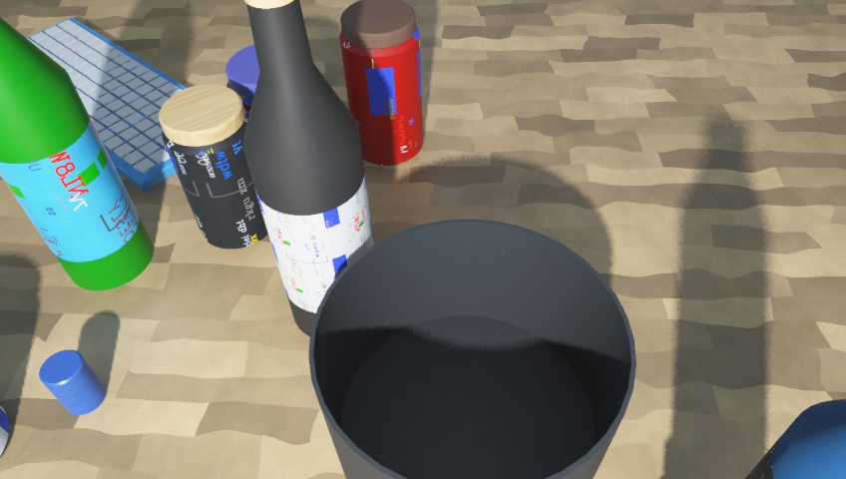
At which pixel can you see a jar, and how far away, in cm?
[383,78], 60.2 cm

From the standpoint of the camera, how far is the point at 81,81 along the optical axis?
2.551 ft

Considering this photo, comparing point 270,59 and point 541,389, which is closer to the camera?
point 270,59

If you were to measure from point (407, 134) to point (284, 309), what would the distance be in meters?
0.21

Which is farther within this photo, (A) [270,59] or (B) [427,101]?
(B) [427,101]

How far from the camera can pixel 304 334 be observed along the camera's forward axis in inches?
21.69

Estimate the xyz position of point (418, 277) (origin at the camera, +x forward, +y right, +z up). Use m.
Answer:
(0.509, -0.003, -0.030)

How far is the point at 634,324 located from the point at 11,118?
1.609 feet

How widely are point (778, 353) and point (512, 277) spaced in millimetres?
224

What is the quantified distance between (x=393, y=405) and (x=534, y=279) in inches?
5.62

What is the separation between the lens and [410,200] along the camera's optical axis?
0.65m

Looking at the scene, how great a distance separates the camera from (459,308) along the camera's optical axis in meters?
0.55

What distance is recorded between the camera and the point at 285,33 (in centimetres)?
36.2

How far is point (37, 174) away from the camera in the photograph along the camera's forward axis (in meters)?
0.49

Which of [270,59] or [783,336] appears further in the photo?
[783,336]

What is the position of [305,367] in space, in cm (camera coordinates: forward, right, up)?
(53.0, -9.4, -10.3)

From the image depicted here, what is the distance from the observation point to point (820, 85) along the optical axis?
2.495ft

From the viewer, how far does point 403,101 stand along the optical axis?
2.061 feet
